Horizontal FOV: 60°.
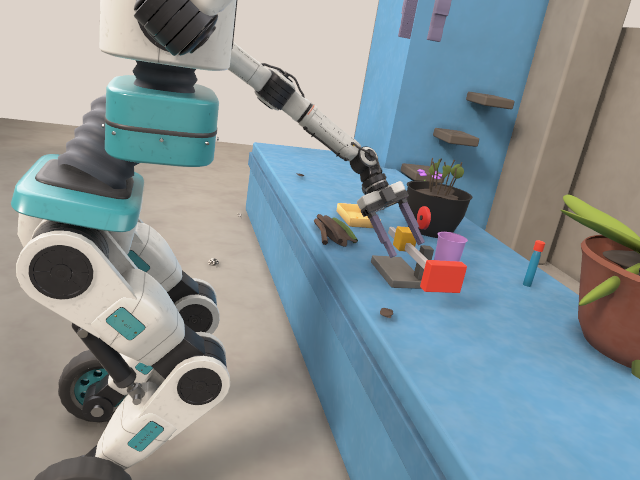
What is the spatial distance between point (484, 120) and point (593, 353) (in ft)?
6.71

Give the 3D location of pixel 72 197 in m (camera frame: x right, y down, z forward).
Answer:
(-0.423, -0.073, 0.940)

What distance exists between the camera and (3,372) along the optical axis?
1.59 metres

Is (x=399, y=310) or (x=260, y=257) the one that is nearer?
(x=399, y=310)

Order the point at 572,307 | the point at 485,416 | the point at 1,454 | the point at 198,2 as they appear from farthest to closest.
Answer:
1. the point at 572,307
2. the point at 1,454
3. the point at 485,416
4. the point at 198,2

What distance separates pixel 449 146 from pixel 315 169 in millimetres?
865

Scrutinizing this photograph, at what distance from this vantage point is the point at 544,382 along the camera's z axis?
3.928 ft

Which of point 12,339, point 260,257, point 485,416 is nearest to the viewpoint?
point 485,416

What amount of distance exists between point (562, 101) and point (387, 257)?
1777 mm

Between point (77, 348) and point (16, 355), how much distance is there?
170 millimetres

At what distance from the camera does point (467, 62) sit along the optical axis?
117.86 inches

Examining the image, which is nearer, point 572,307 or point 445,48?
point 572,307

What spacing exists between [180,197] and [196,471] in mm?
2258

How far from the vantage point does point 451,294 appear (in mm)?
1569

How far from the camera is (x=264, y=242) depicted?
2.69 meters

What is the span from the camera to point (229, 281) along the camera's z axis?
2.38 meters

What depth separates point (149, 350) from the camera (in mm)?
1020

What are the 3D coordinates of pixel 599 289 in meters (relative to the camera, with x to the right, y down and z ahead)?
(0.623, 0.110, 1.226)

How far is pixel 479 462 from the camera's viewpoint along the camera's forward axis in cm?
92.2

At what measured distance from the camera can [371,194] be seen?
1444mm

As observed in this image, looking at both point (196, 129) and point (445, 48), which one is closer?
point (196, 129)

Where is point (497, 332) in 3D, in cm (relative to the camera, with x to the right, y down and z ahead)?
(44.9, 23.4, 138.9)

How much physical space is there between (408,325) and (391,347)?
0.13m
